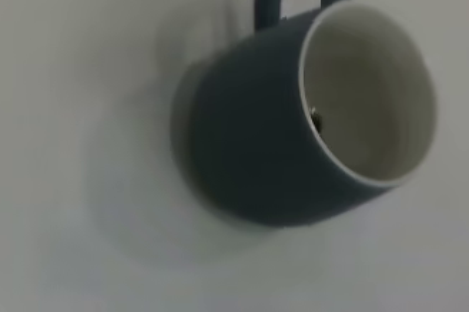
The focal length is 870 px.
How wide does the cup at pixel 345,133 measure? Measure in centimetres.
11.6 cm.

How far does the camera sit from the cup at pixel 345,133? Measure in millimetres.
421 mm.

